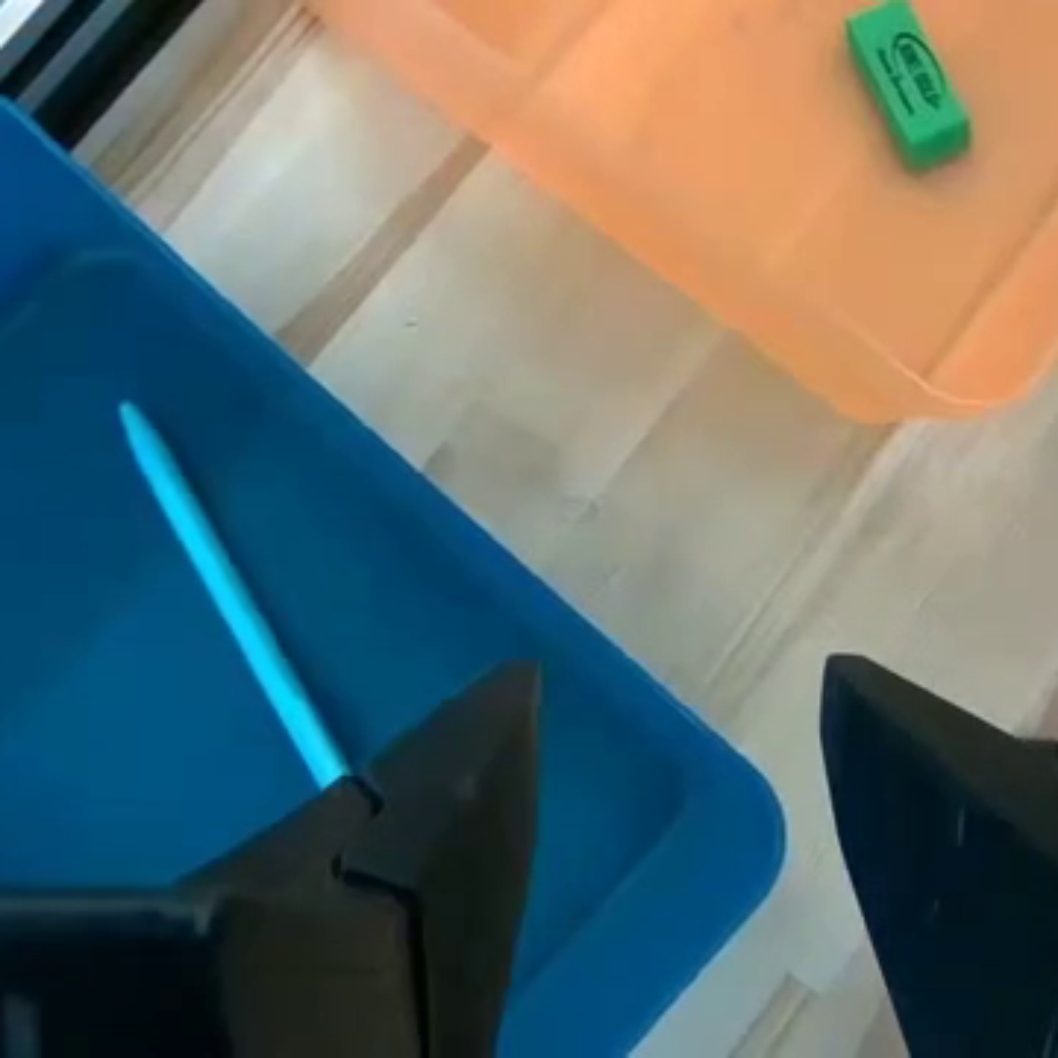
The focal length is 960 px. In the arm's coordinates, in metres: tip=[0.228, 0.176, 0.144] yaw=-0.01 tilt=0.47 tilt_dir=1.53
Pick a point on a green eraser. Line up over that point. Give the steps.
Green eraser: at (909, 83)
Going straight down, the gripper lands at: (655, 679)
Offset right in the picture ≈ 0.079 m
Offset up in the picture ≈ 0.170 m
Picture right, in the arm's axes = (cos(yaw), sin(yaw)) = (cos(-0.01), sin(-0.01)) = (1.000, -0.010)
Picture up, in the arm's axes = (-sin(yaw), cos(yaw)) = (0.010, 1.000)
Move = offset right × picture right + offset up × picture up = 0.079 × (1.000, -0.010) + 0.170 × (0.010, 1.000) = (0.081, 0.169) m
Target = tip + move = (0.228, 0.176) + (0.081, 0.169) = (0.309, 0.345) m
Distance to move = √(0.081² + 0.169²) = 0.187 m
Lined up before the move (within 0.02 m)? 0.187 ≥ 0.02, so no
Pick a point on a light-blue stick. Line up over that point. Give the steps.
Light-blue stick: at (239, 601)
Going straight down, the gripper lands at: (655, 679)
Offset right in the picture ≈ -0.110 m
Offset up in the picture ≈ 0.020 m
Picture right, in the arm's axes = (cos(yaw), sin(yaw)) = (cos(-0.01), sin(-0.01)) = (1.000, -0.010)
Picture up, in the arm's axes = (-sin(yaw), cos(yaw)) = (0.010, 1.000)
Move = offset right × picture right + offset up × picture up = -0.110 × (1.000, -0.010) + 0.020 × (0.010, 1.000) = (-0.110, 0.021) m
Target = tip + move = (0.228, 0.176) + (-0.110, 0.021) = (0.118, 0.197) m
Distance to move = √((-0.110)² + 0.021²) = 0.112 m
Lined up before the move (within 0.02 m)? 0.112 ≥ 0.02, so no
